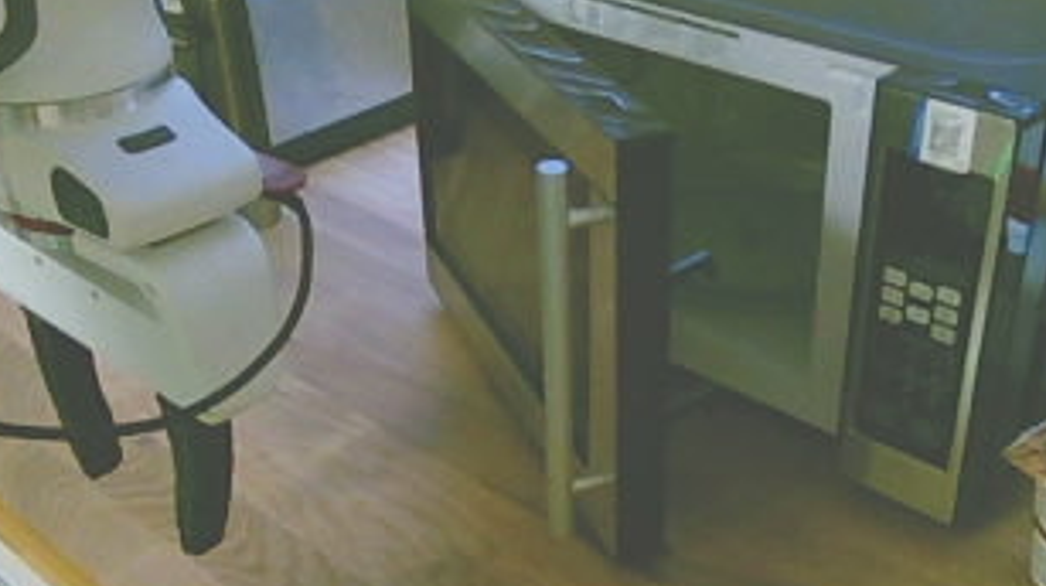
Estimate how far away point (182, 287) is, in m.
0.502
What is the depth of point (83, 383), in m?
0.641
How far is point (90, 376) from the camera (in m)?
0.643
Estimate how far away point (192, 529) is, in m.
0.603
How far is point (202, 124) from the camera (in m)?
0.528
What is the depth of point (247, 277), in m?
0.521
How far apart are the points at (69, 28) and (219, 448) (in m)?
0.190
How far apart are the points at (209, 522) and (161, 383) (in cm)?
9.2
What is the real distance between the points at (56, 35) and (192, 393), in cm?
14.2
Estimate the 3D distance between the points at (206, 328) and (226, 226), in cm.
4.1
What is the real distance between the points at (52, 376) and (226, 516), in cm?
11.0
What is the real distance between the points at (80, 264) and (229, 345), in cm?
8.9
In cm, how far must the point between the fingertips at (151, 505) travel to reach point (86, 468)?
4.1
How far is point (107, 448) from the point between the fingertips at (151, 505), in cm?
4.2
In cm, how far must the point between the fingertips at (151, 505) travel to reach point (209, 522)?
5.3
